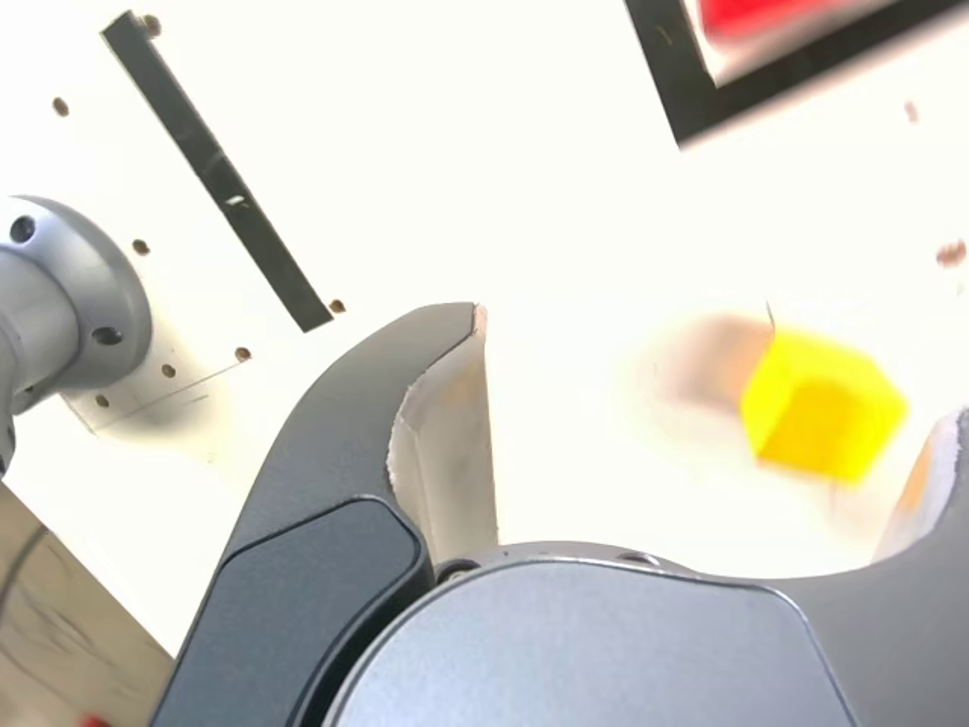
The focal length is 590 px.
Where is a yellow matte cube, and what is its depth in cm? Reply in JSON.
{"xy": [822, 409], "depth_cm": 21.5}
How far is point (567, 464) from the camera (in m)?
0.30
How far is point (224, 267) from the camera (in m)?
0.28
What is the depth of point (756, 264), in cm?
23.4
